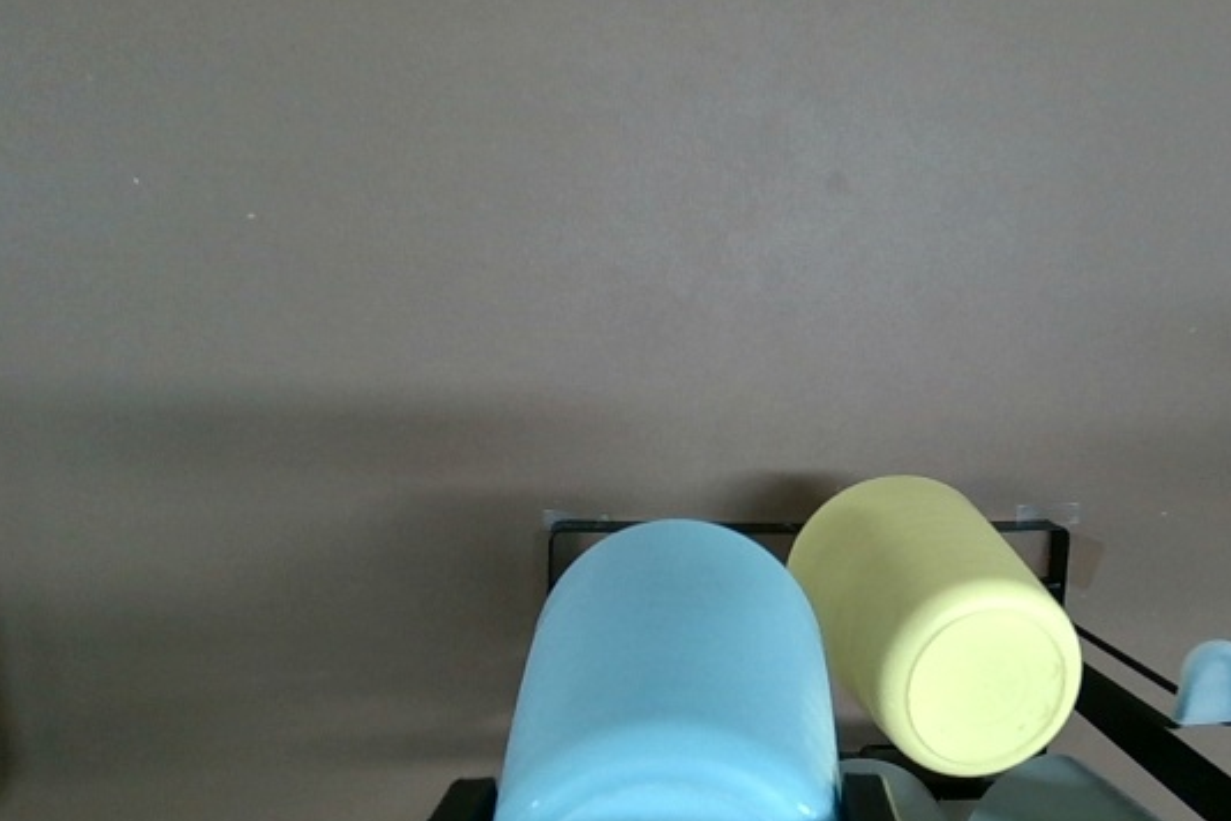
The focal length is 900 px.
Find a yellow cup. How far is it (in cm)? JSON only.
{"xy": [939, 626], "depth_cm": 23.0}
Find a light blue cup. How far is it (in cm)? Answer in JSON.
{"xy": [667, 792], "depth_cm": 12.8}
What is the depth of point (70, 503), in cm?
34.0
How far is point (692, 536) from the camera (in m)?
0.203
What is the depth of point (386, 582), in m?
0.367
